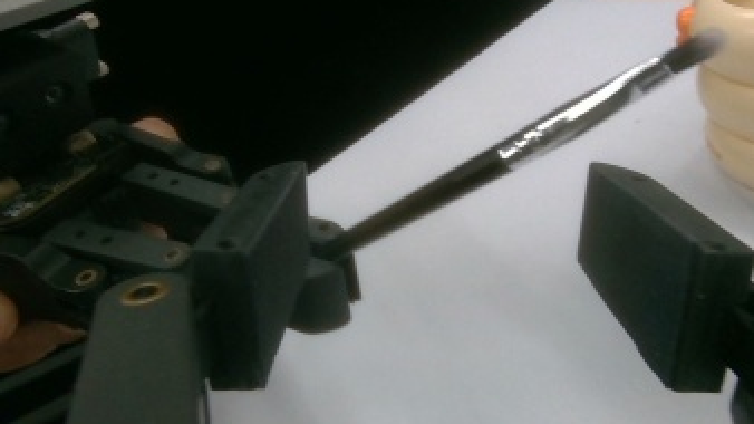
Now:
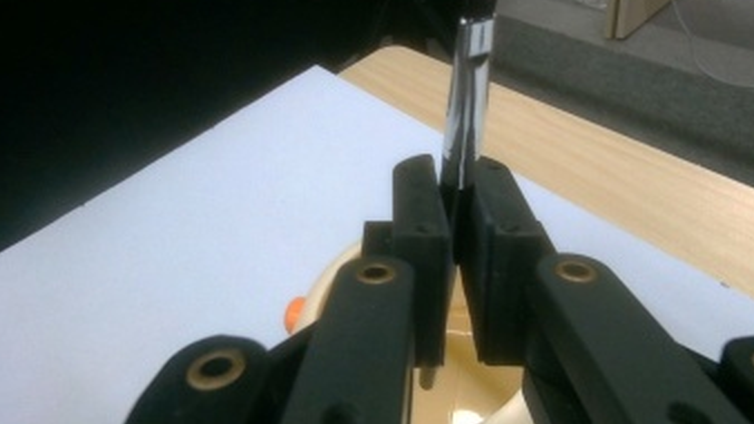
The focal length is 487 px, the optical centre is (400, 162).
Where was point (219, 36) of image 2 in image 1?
[433, 37]
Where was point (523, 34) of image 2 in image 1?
hidden
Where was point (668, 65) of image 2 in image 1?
out of view
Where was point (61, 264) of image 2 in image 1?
[395, 146]
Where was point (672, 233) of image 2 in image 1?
out of view
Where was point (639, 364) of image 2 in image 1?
on the gripper
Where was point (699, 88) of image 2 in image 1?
out of view
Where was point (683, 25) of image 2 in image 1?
out of view
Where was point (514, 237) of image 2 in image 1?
on the gripper
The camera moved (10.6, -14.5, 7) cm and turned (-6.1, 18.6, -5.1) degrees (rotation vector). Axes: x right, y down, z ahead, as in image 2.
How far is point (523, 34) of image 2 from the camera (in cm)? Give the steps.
Match in image 1: hidden, so can't triangulate
Estimated depth: about 183.0 cm
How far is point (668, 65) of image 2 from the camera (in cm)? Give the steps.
Match in image 1: out of view, so can't triangulate
Estimated depth: about 151.7 cm
